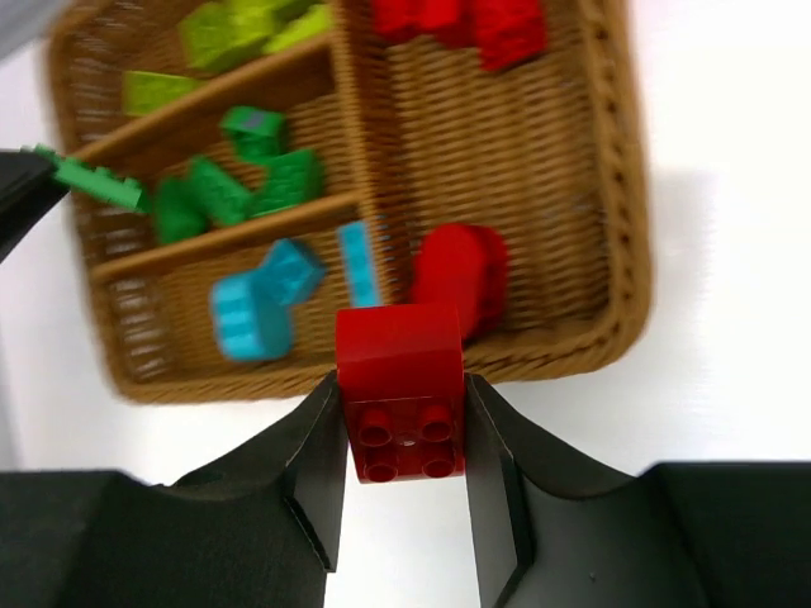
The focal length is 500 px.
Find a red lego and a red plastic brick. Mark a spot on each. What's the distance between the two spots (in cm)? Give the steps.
Red lego: pixel (398, 354), depth ≈ 12.1 cm
Red plastic brick: pixel (446, 19), depth ≈ 24.4 cm
Difference in the image plane ≈ 15.5 cm
Depth difference = 24.4 - 12.1 = 12.3 cm
Distance = √(difference in the image plane² + depth difference²) = √(15.5² + 12.3²) = 19.8 cm
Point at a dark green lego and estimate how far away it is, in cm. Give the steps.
Location: (257, 132)
Opposite edges: (223, 131), (286, 138)
Size in the image = √((286 - 223)² + (138 - 131)²) = 63 px
Real size ≈ 4.0 cm
Distance = focal length · real size / size in the image = 500 · 4.0 / 63 = 31.7 cm
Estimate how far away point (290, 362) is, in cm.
33.7
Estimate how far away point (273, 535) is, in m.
0.062
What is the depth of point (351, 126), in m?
0.253
